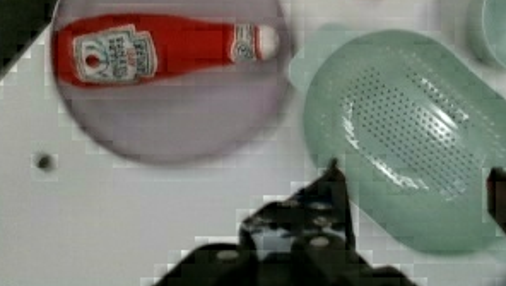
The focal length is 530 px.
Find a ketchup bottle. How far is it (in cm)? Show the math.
Position in the image: (118, 48)
Opposite edges: (55, 55), (277, 35)
Size in pixels = sqrt((277 - 55)**2 + (55 - 35)**2) = 223 px
Actual size ~ 22.5 cm
Distance = focal length * actual size / size in pixels = 530 * 22.5 / 223 = 53.5 cm
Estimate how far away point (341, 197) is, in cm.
13.6
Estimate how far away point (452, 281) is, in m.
0.580
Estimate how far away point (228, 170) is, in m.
0.578
